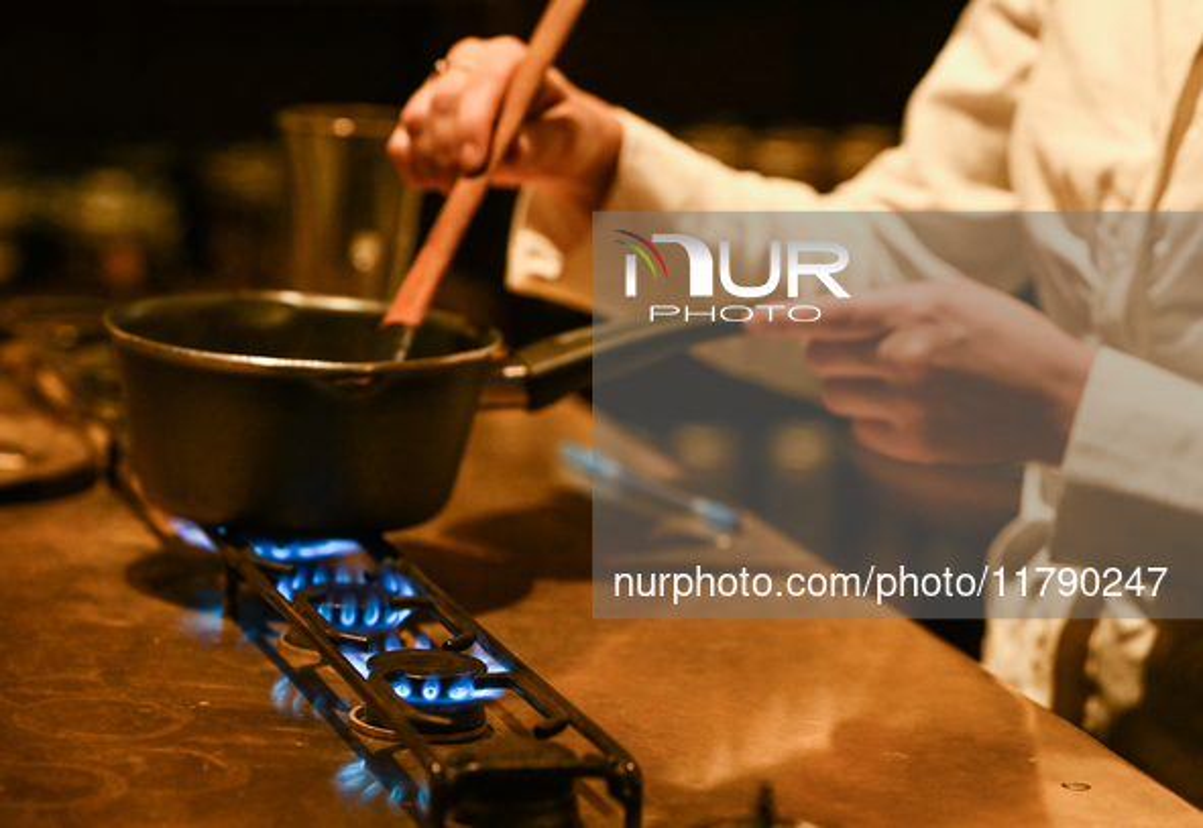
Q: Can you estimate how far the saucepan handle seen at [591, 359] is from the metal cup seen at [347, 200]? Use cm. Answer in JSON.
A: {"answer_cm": 29}
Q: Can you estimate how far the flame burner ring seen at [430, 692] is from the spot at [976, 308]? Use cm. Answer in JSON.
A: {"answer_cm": 33}
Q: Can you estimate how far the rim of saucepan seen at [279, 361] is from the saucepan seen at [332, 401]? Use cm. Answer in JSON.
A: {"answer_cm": 3}
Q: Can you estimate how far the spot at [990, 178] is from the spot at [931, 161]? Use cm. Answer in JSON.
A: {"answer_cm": 4}
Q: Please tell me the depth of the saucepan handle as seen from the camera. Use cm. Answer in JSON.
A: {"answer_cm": 94}
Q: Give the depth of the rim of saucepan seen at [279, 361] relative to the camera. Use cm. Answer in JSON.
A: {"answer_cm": 80}
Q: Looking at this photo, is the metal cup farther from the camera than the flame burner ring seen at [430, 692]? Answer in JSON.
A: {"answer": true}
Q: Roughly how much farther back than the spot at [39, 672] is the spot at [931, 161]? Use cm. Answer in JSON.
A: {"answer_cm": 38}
